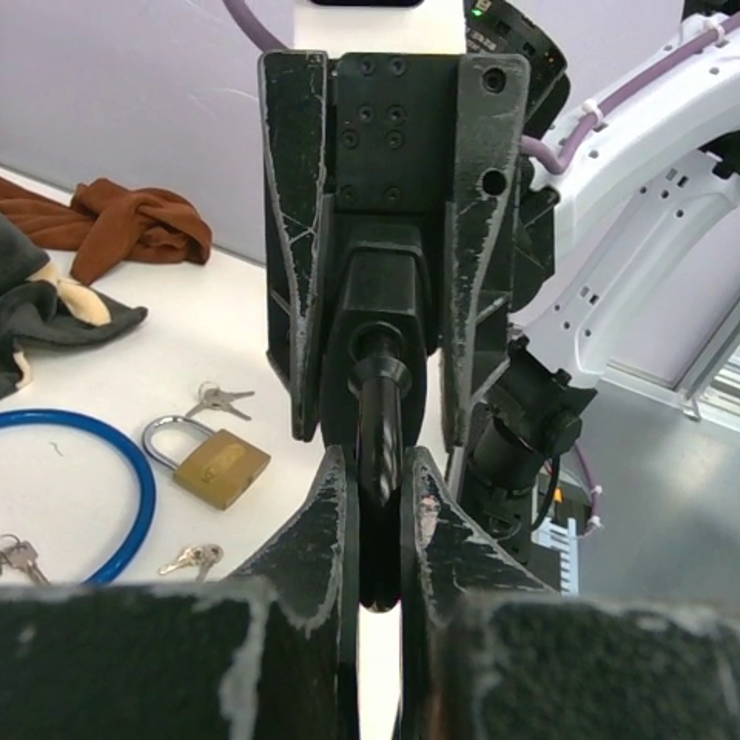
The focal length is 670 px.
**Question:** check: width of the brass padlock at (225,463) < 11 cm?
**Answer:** yes

